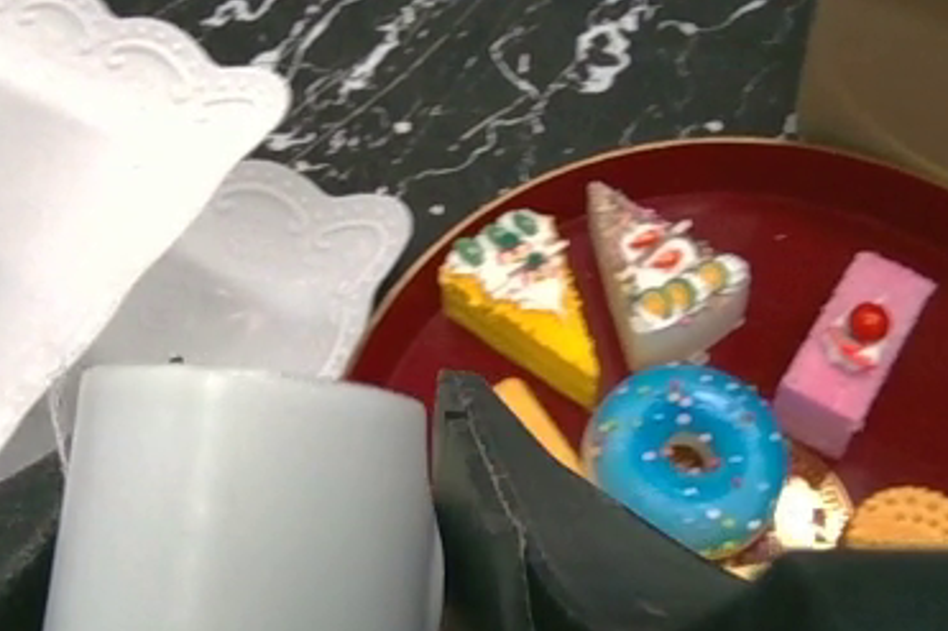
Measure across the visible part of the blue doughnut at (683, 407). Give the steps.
True span ≈ 6.4 cm
Opposite edges: (604, 398), (775, 501)
Apparent span = sqrt((775 - 604)^2 + (501 - 398)^2) = 200 px
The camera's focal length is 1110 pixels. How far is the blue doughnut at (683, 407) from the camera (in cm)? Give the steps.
Distance from the camera = focal length * true span / apparent span = 1110 * 6.4 / 200 = 35.5 cm
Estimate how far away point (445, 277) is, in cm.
42.2
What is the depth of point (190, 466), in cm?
9.1
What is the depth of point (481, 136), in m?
0.496
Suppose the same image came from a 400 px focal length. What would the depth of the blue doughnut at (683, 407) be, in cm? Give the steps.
Distance from the camera = focal length * true span / apparent span = 400 * 6.4 / 200 = 12.8 cm
